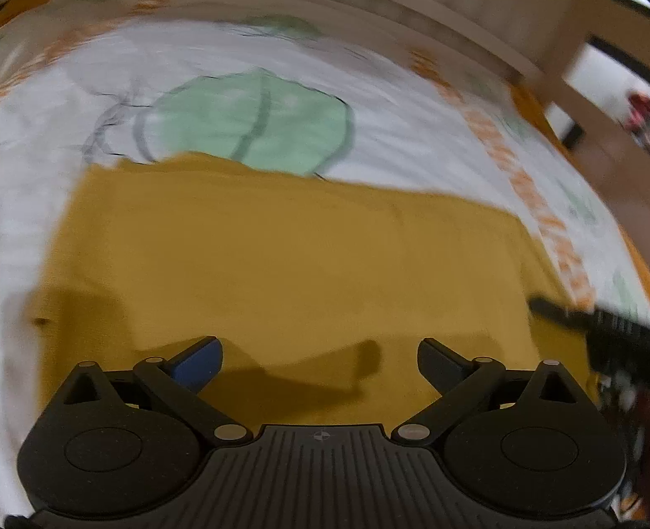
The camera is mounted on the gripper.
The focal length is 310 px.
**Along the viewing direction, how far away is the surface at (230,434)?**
2.2 inches

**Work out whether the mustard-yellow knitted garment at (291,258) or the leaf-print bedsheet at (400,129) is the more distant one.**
The leaf-print bedsheet

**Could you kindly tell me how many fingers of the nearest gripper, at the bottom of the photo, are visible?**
Two fingers

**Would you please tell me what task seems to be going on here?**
It looks like a piece of yellow fabric is being folded or laid flat on a bed.

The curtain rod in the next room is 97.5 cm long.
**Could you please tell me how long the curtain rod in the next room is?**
The curtain rod in the next room is 97.5 cm long.

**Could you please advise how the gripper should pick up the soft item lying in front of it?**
Pinch an edge of the fabric gently and lift it slowly so that it doesn't snag or stretch.

